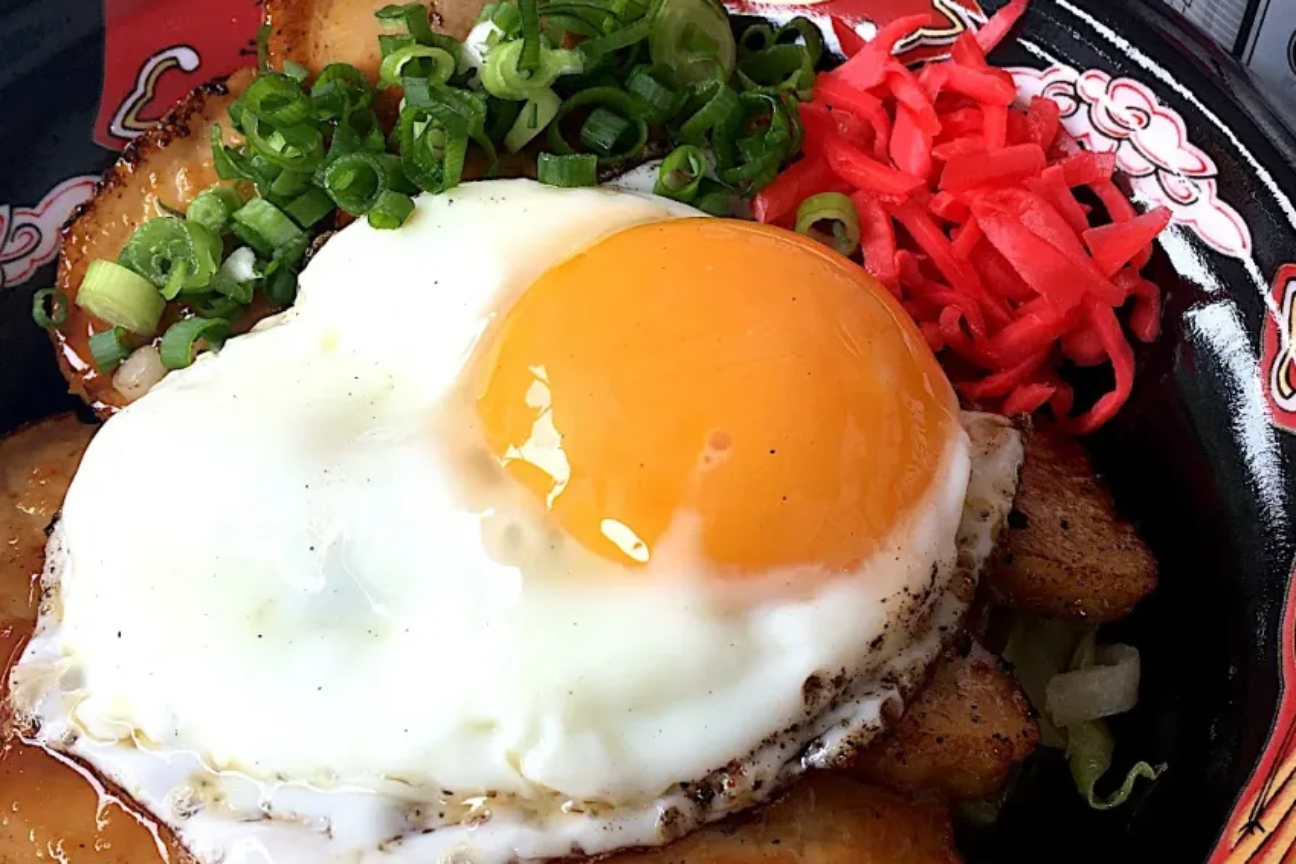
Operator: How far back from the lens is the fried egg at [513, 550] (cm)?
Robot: Maybe 19.7cm.
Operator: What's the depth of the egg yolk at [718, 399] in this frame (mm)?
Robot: It's about 198mm away.
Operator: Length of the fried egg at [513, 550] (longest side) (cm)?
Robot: It measures roughly 9.2cm.
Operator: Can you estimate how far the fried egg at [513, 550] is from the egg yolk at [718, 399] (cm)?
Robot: Around 2.3cm, point to point.
